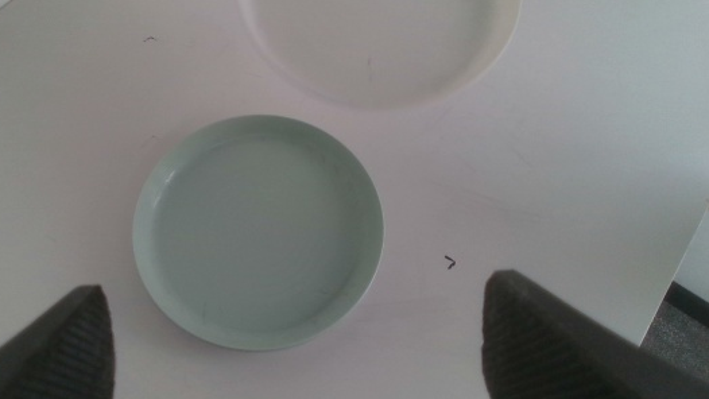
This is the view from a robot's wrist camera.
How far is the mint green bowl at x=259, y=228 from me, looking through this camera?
482 mm.

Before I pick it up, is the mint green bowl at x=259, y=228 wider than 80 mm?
Yes.

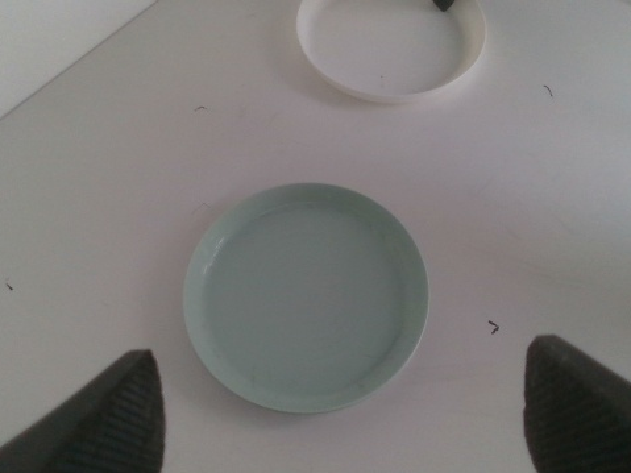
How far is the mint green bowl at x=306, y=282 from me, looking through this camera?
488 mm.

